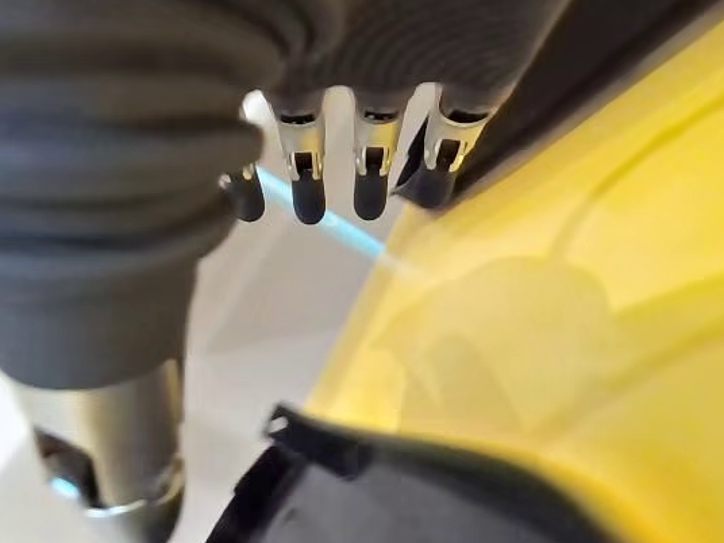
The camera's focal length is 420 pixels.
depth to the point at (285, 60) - 6.5 centimeters
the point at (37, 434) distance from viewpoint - 6.8 centimeters
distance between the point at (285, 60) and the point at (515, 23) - 3.9 centimeters
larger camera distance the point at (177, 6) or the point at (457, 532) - the point at (457, 532)
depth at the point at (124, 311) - 5.9 centimeters
